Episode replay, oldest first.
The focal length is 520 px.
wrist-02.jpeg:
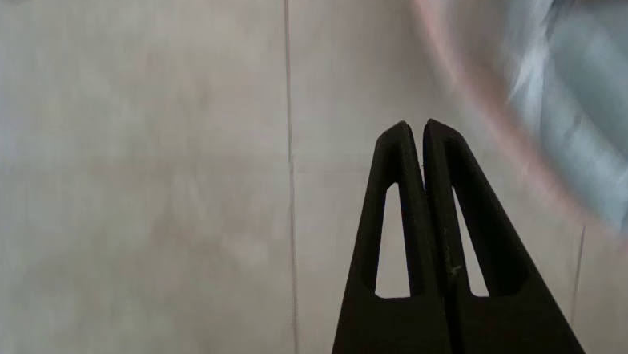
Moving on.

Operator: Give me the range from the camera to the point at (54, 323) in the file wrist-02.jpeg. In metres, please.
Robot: 0.551 meters
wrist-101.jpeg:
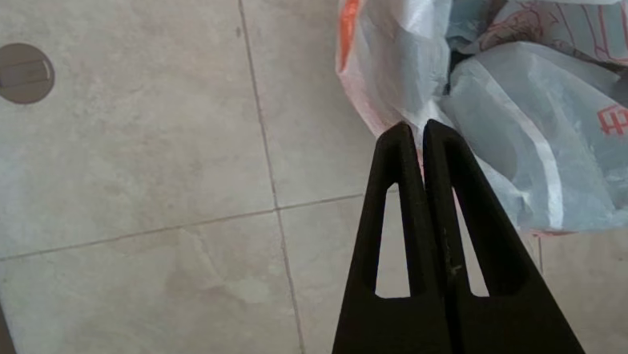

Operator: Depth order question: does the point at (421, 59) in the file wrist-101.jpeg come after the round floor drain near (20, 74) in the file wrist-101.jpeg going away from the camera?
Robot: no
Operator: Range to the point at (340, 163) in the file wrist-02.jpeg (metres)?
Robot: 0.505 meters
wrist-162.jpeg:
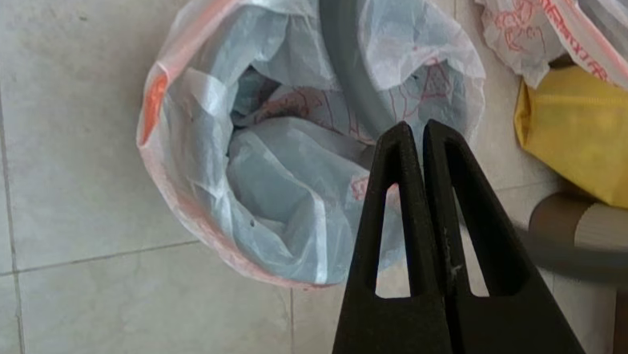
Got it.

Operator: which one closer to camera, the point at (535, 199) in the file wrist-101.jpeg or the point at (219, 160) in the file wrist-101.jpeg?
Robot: the point at (535, 199) in the file wrist-101.jpeg
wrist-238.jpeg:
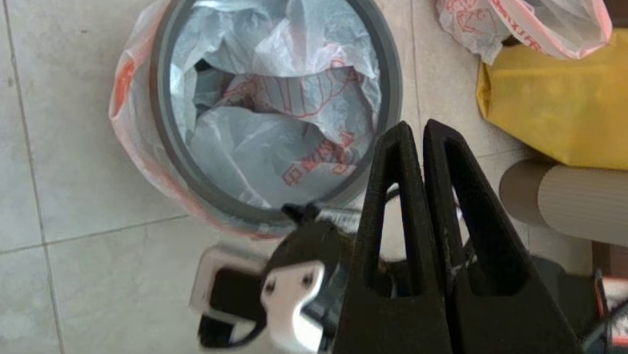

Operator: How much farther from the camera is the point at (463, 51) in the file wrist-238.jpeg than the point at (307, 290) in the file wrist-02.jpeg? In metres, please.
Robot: 0.431 meters
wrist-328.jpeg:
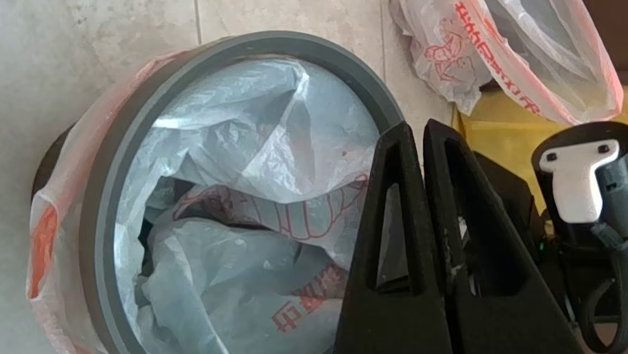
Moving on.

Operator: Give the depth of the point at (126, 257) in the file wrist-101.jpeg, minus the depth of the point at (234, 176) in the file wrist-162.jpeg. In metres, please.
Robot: 0.154 meters
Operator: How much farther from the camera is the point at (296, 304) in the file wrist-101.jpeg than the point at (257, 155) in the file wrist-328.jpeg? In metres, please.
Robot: 0.262 meters
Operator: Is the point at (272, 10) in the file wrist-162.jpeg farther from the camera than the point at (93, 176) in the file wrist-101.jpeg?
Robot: no
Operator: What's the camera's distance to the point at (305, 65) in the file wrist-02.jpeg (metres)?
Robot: 0.480 meters
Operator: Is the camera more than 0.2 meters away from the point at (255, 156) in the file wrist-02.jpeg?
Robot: yes
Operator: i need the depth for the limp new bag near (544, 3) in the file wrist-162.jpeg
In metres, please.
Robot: 0.676 meters
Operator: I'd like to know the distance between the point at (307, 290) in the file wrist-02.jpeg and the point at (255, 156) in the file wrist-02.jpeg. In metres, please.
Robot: 0.151 meters
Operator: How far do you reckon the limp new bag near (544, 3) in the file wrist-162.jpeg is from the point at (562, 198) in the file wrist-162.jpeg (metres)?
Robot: 0.414 meters
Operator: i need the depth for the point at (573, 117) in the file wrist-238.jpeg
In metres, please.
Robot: 0.875 meters
